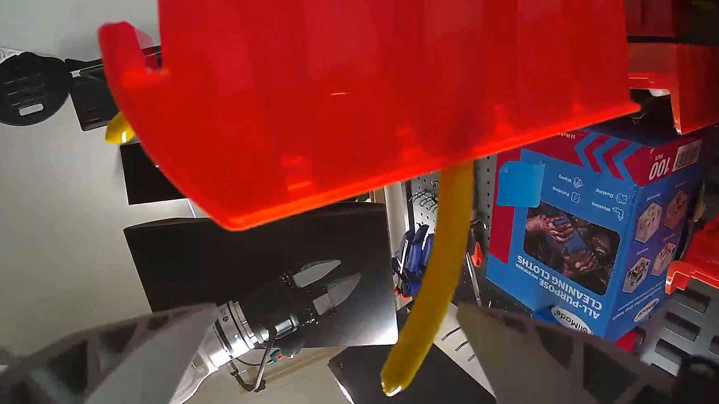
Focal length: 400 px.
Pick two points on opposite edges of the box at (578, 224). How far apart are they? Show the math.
True size ≈ 21.0 cm
Opposite edges: (492, 215), (680, 236)
Apparent size = √((680 - 492)² + (236 - 215)²) = 189 px
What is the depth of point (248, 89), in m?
0.086
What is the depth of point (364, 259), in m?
0.867
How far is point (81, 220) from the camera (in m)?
2.481
